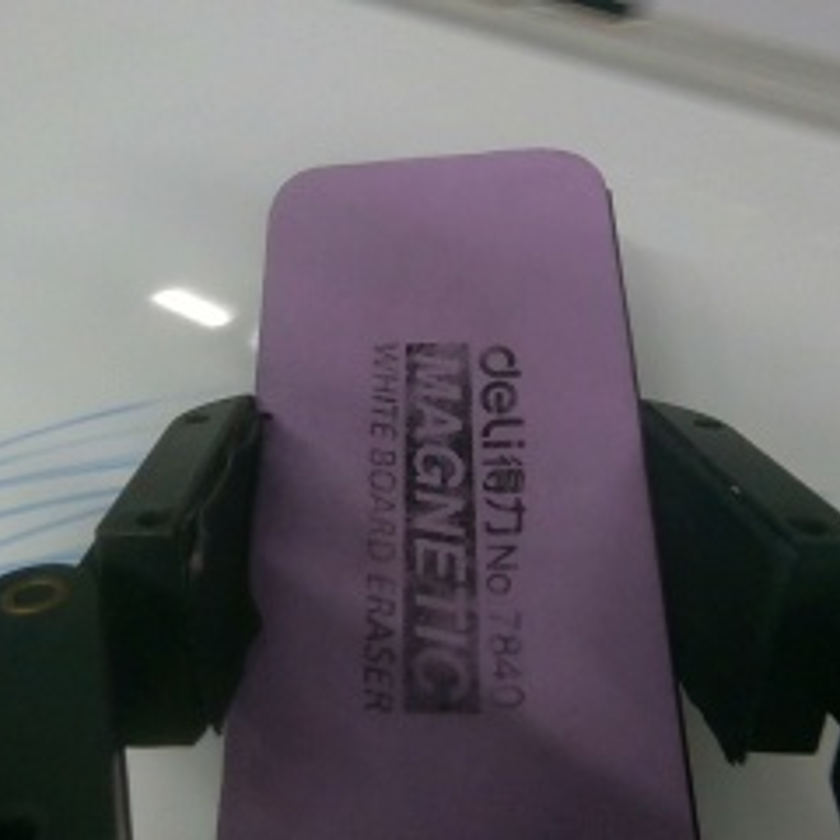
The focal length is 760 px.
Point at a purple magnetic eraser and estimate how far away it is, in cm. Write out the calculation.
Location: (453, 708)
Endpoints: (257, 495), (645, 495)
Size in pixels = 645 - 257 = 388 px
Physical size ≈ 4.2 cm
Depth = focal length × physical size / size in pixels = 760 × 4.2 / 388 = 8.2 cm
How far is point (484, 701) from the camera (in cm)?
7.5
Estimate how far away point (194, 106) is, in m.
0.162
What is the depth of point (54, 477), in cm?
13.1
